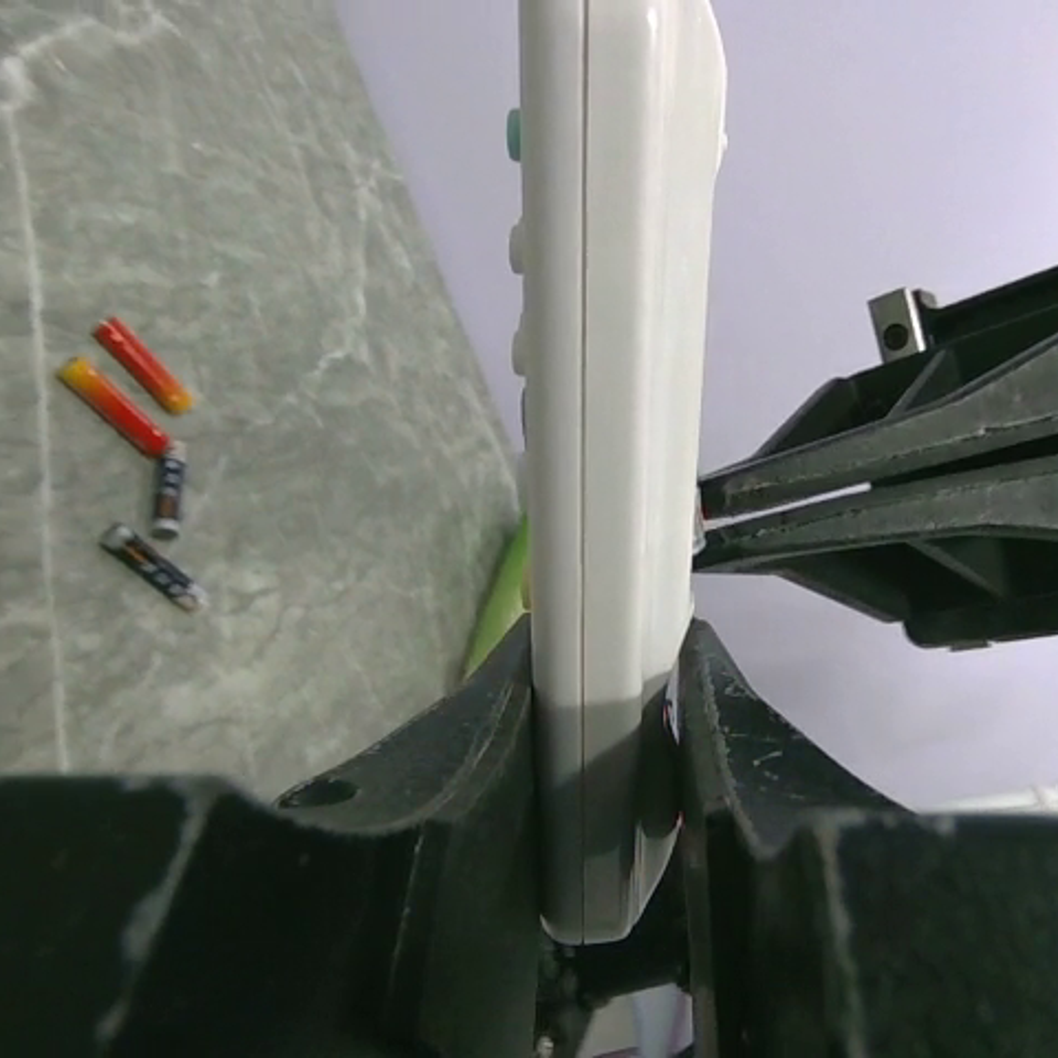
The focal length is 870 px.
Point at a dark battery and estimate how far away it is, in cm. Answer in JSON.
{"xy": [122, 541], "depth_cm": 30.2}
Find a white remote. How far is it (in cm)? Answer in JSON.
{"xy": [622, 76], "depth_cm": 7.8}
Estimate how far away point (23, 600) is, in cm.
26.8
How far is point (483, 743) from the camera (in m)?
0.091
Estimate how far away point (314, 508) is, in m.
0.429
